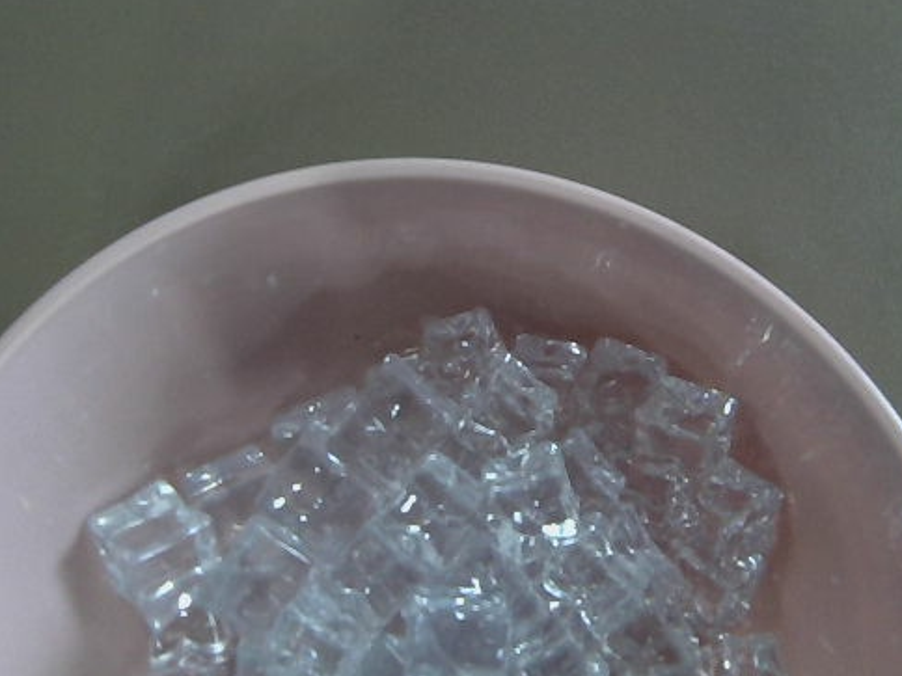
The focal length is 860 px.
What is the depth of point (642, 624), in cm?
20.0
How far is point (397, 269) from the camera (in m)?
0.209
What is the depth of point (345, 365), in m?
0.227
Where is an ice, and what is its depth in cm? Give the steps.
Location: (556, 360)
Edge pixels: (515, 341), (577, 372)
Size in the image = sqrt((577 - 515)^2 + (372 - 341)^2) = 69 px
Real size: about 1.8 cm
Distance = focal length * real size / size in the image = 860 * 1.8 / 69 = 22.4 cm
